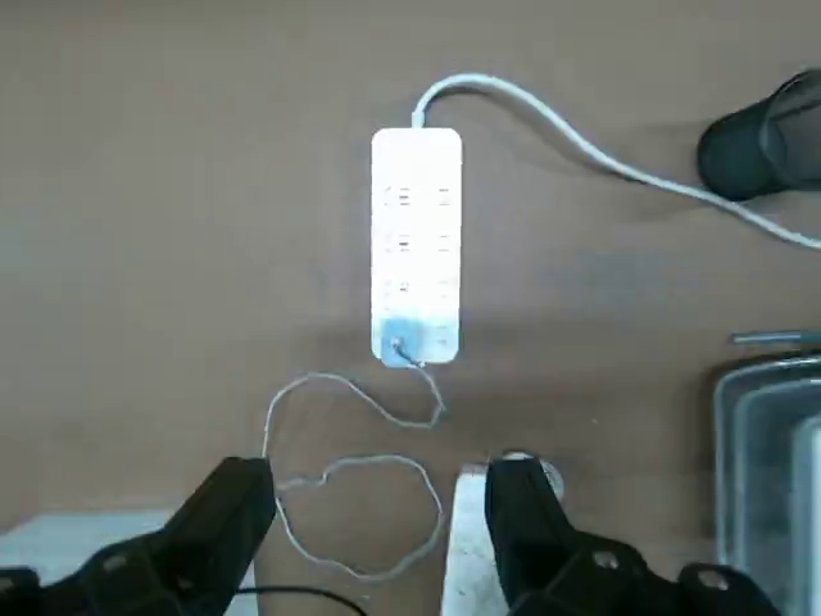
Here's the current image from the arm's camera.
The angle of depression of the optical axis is 84 degrees.
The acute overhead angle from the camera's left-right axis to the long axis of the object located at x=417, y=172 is 90 degrees.
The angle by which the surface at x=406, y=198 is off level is 2 degrees.
